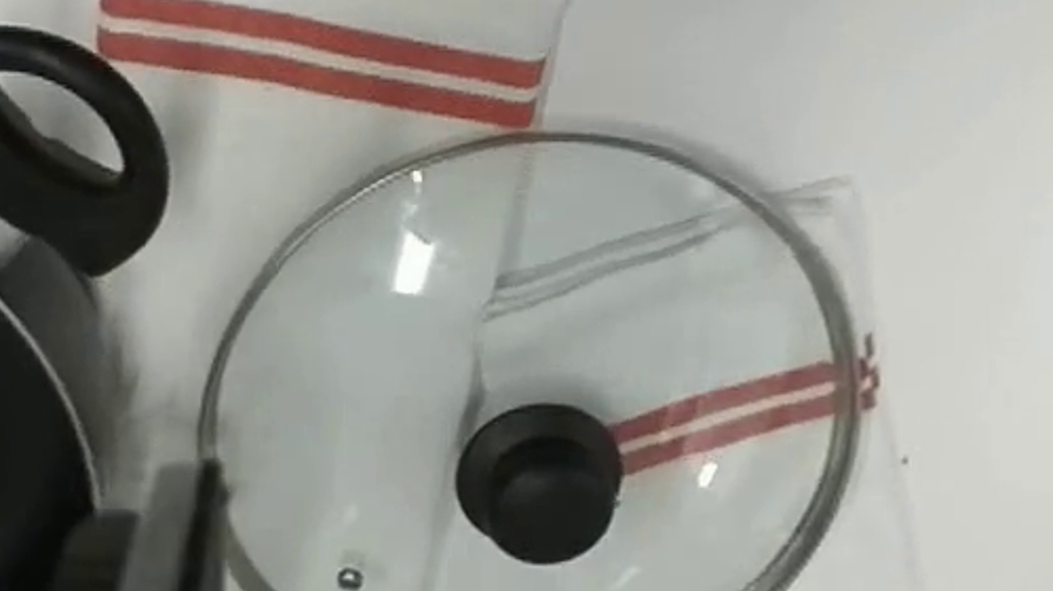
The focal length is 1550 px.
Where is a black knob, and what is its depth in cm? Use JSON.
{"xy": [539, 463], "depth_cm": 54.1}
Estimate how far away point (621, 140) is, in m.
0.543
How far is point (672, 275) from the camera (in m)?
0.568
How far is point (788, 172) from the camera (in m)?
0.555
